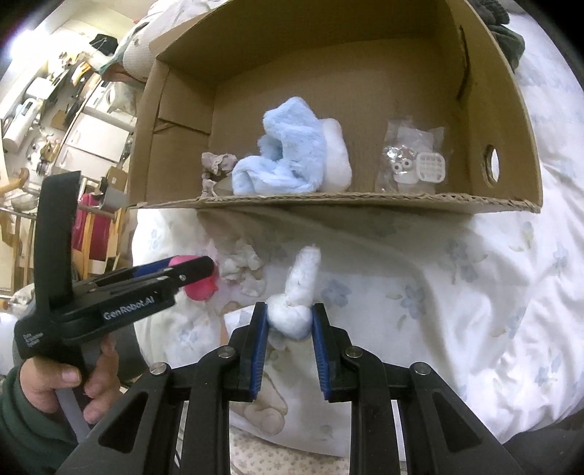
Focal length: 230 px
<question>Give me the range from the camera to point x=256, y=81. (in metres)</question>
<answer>Depth: 0.203 metres.</answer>
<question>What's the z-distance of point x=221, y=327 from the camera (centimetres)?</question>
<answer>That's 19.7 centimetres.</answer>
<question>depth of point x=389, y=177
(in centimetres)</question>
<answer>15.0 centimetres or so.</answer>
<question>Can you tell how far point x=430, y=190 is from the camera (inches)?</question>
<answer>Estimated at 5.3 inches.</answer>
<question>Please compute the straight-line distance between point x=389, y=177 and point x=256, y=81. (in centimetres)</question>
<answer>It comes to 19.0 centimetres.</answer>
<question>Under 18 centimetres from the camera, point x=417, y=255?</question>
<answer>yes</answer>
